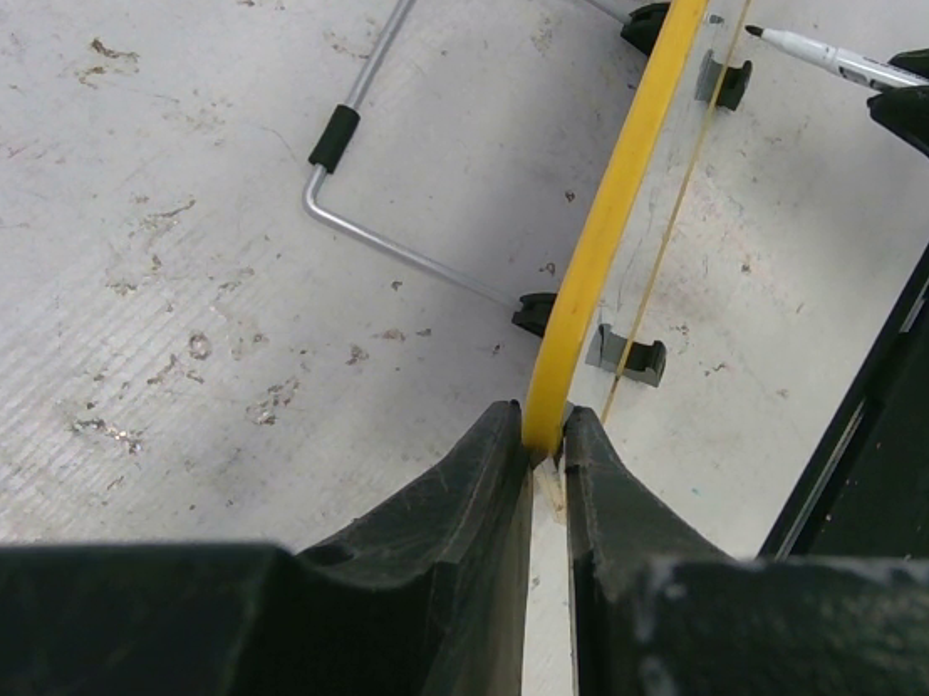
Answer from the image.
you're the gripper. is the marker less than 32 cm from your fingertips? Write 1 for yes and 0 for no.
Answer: 1
